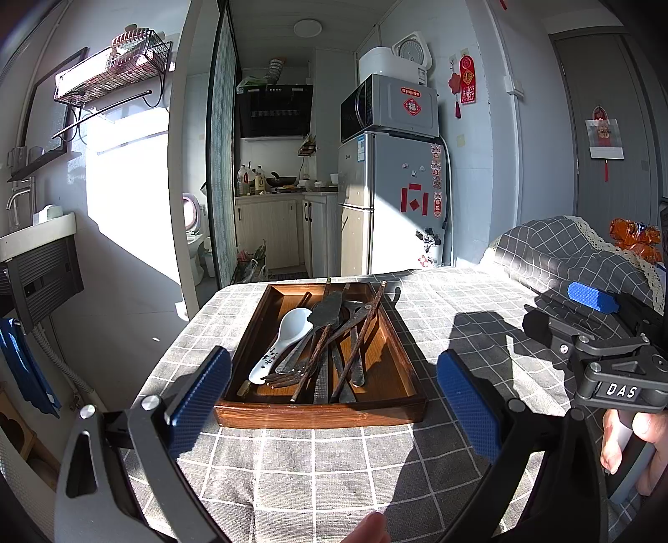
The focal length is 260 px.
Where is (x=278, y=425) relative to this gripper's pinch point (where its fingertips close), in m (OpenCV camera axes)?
(-0.043, 0.087, 0.050)

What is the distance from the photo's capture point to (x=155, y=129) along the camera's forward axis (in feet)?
1.583

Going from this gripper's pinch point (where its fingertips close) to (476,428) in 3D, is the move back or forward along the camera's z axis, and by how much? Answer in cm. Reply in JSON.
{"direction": "back", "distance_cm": 6.6}

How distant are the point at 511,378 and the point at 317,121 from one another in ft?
7.616

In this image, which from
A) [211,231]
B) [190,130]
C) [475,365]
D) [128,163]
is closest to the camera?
[475,365]

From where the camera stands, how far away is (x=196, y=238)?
195.0cm

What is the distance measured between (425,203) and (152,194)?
3.257 ft

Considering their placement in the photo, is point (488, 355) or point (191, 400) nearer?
point (191, 400)

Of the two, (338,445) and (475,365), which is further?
(475,365)

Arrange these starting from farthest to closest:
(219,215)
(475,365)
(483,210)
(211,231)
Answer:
(219,215) → (211,231) → (483,210) → (475,365)

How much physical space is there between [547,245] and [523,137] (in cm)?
68.5

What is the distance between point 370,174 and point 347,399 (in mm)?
869

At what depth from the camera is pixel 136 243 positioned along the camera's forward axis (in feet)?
1.871

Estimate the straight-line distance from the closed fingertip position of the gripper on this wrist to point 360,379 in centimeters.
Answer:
12.0

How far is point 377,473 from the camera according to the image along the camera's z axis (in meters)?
0.142

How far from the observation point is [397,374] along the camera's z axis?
0.236 meters

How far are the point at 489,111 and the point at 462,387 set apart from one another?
1.074 m

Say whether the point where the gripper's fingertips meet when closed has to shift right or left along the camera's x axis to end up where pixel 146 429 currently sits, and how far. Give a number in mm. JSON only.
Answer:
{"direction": "left", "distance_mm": 53}

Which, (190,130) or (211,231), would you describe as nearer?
(211,231)

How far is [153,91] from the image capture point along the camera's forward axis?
0.433 m

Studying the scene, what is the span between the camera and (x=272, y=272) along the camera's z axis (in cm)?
222.6

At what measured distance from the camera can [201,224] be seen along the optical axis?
2.076 meters

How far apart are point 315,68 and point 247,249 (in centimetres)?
180.4

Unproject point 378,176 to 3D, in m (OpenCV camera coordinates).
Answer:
(0.178, -0.380, 0.919)

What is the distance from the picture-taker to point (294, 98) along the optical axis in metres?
2.033

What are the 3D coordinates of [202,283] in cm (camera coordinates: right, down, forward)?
(-111.9, 6.0, 202.9)

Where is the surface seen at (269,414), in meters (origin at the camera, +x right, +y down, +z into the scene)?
(-0.049, 0.108, 0.175)
